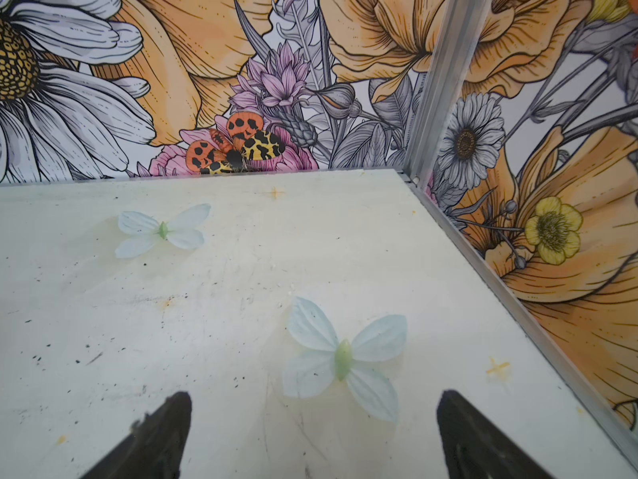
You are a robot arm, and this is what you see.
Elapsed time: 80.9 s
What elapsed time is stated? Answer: 80.9 s
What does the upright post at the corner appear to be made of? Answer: Metal, possibly aluminium.
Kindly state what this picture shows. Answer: The picture shows a gripper's view of two pale butterfly-shaped objects on a speckled white surface enclosed by floral-patterned panels.
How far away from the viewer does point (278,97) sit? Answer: Approximately 395 mm
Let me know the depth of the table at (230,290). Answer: Approximately 247 mm
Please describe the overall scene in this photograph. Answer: Two pale, translucent butterfly-shaped objects with green centres lie on a white surface marked with dark specks and small orange marks. Behind and to the right are panels printed with large illustrated flowers in orange, pink, yellow and grey, meeting at an upright corner post. Two dark, blurred gripper fingers are visible at the bottom edge.
